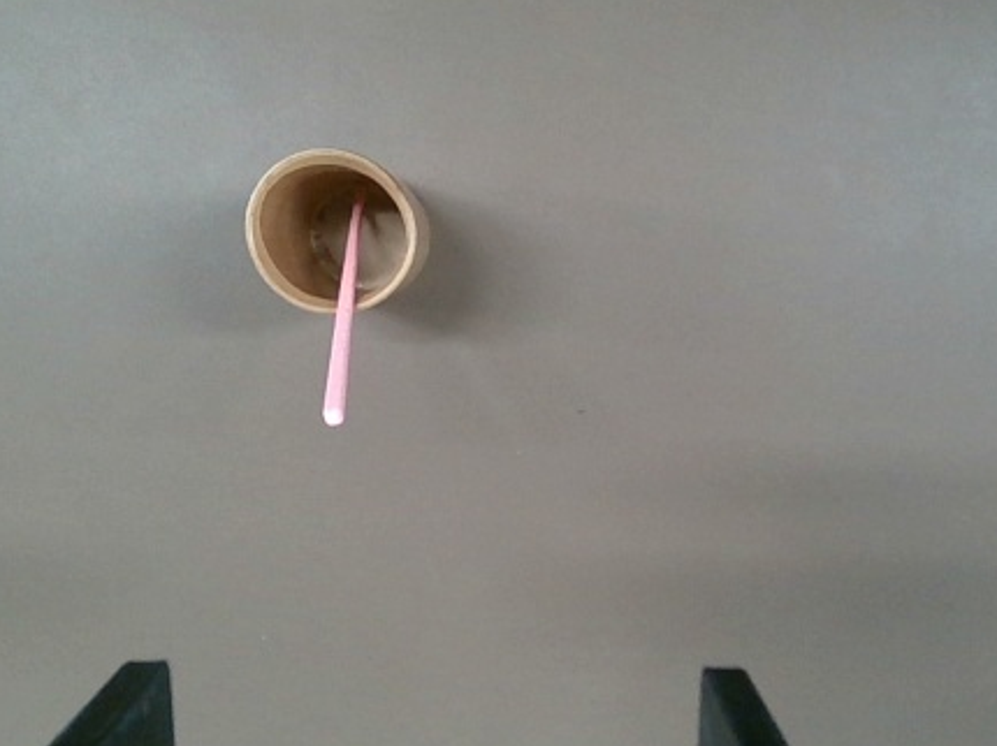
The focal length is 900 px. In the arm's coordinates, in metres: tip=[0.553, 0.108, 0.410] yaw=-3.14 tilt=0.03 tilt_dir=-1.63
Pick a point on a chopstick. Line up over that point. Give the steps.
Chopstick: pixel (346, 323)
Going straight down, the gripper lands at: (480, 400)
Error right in the image ≈ -0.056 m
Error up in the image ≈ 0.057 m
Image right, in the arm's axes = (cos(yaw), sin(yaw)) = (cos(-3.14), sin(-3.14)) = (-1.000, -0.002)
Image up, in the arm's axes = (-sin(yaw), cos(yaw)) = (0.002, -1.000)
Move = error right × image right + error up × image up = -0.056 × (-1.000, -0.002) + 0.057 × (0.002, -1.000) = (0.056, -0.057) m
New position = tip + move = (0.553, 0.108) + (0.056, -0.057) = (0.609, 0.051) m
Distance to move = √(0.056² + (-0.057)²) = 0.080 m
Lined up before the move (within 0.02 m)? 0.080 ≥ 0.02, so no
